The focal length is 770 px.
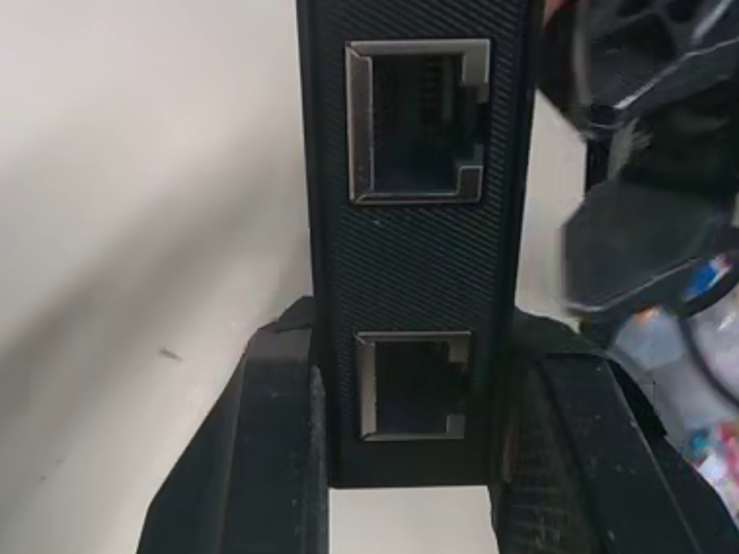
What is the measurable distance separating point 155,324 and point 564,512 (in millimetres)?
165

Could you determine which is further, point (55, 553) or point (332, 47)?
point (55, 553)

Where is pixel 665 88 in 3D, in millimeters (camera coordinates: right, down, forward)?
(51, -33, 134)

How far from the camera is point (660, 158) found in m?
0.185

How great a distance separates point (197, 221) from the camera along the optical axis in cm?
24.9

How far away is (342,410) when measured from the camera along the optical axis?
0.282 ft

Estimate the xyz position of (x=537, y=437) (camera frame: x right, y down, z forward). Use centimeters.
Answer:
(1.6, 1.5, 7.4)

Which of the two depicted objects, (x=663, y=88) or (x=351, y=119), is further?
(x=663, y=88)

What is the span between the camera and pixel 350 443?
89mm

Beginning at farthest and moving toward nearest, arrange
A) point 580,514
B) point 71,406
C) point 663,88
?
point 71,406 → point 663,88 → point 580,514

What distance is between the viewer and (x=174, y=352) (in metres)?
0.212

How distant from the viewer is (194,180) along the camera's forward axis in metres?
0.260

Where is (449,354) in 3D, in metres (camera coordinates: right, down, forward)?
(0.008, 0.008, 0.083)

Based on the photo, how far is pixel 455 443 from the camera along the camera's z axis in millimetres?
88

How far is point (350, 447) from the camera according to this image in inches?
3.50

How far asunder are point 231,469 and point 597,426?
32 mm

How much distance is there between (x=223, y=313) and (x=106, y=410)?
0.055 m

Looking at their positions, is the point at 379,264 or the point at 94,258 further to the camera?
the point at 94,258

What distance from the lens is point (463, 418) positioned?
0.283 ft

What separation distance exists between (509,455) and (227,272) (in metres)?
0.175

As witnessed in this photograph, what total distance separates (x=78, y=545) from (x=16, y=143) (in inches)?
4.53

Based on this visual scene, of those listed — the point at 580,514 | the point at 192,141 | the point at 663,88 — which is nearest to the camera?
the point at 580,514
